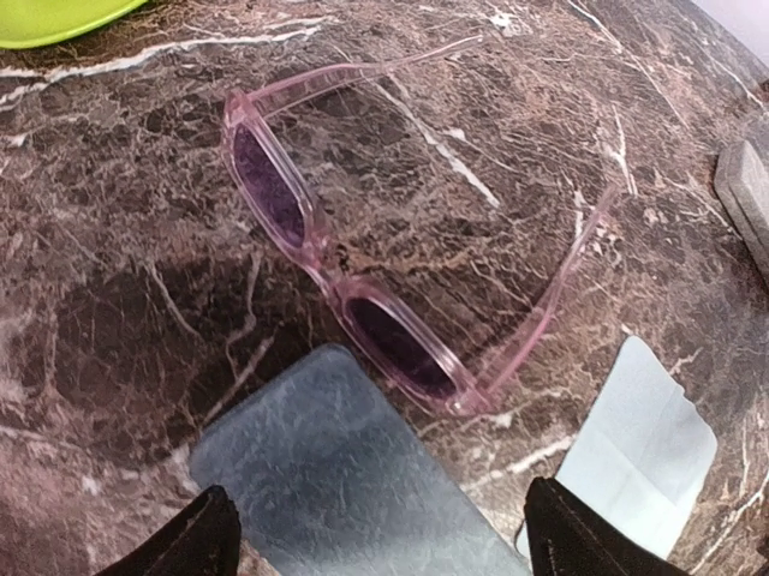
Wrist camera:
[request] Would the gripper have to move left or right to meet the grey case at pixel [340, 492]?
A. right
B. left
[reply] B.
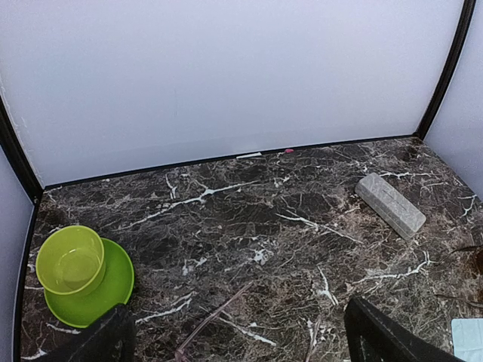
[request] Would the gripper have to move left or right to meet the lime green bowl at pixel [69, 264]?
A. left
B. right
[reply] A.
